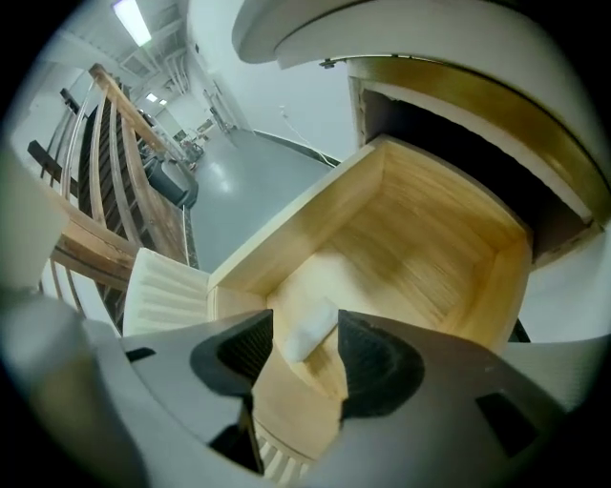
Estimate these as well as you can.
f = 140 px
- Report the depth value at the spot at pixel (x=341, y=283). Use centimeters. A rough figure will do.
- It's roughly 19cm from the lens.
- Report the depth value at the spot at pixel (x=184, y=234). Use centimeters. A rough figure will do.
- It's roughly 106cm from the lens.
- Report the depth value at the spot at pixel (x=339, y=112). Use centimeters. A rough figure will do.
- It's roughly 61cm from the lens.
